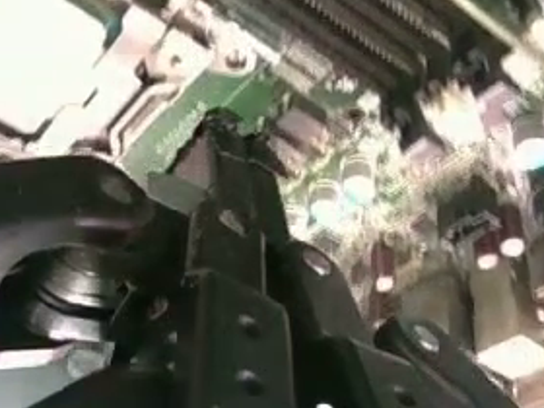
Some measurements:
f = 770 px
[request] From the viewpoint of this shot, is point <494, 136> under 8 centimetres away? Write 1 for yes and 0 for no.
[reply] 0
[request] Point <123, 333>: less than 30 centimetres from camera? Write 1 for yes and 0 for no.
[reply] 1
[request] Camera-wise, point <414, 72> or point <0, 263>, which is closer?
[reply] point <0, 263>
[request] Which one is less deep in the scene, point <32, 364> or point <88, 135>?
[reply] point <32, 364>
